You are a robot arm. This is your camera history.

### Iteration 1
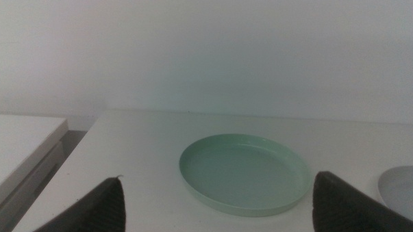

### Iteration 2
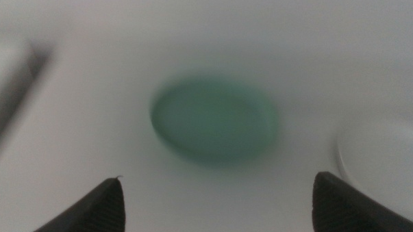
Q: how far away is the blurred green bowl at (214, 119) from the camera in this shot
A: 495 millimeters
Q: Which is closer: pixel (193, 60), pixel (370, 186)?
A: pixel (370, 186)
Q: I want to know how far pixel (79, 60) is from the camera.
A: 581 millimeters
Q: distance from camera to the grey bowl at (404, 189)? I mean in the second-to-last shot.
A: 444 millimeters
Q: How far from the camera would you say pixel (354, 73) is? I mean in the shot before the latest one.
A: 620 millimeters
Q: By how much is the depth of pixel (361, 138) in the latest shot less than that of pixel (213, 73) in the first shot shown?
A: 121 millimeters
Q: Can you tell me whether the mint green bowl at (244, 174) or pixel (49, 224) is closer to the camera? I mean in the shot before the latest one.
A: pixel (49, 224)
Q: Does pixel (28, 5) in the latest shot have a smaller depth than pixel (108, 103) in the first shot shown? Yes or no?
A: yes
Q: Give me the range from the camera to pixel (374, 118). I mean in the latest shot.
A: 549 millimeters
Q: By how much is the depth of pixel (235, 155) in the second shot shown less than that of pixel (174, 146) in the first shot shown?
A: 85 millimeters
